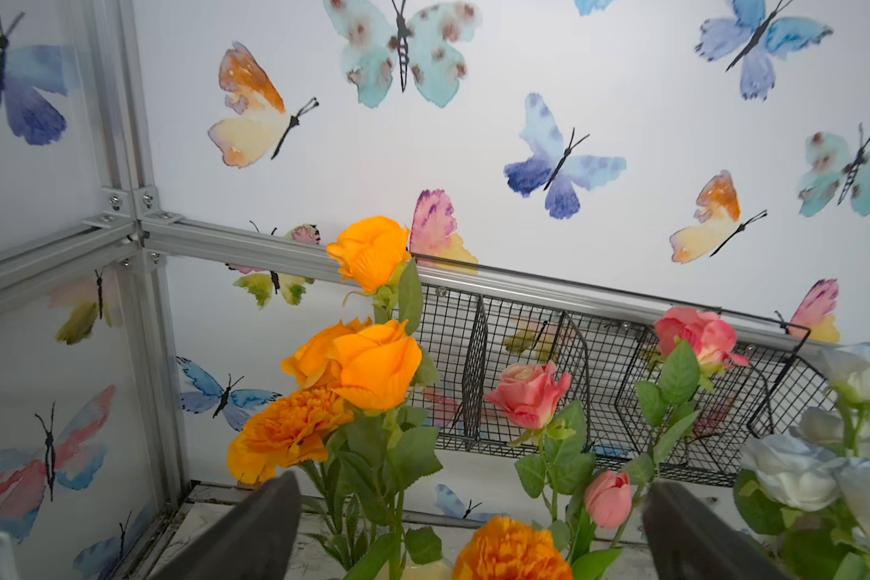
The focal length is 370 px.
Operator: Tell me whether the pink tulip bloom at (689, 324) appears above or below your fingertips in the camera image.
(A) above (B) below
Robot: (A) above
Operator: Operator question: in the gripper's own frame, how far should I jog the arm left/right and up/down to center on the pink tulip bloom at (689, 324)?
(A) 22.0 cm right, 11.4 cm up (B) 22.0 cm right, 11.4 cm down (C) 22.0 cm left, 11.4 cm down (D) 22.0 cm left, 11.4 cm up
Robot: (B) 22.0 cm right, 11.4 cm down
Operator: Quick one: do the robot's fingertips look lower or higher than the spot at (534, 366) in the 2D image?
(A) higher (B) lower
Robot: (B) lower
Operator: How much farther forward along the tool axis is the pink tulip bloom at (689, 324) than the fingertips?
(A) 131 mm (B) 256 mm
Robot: (B) 256 mm
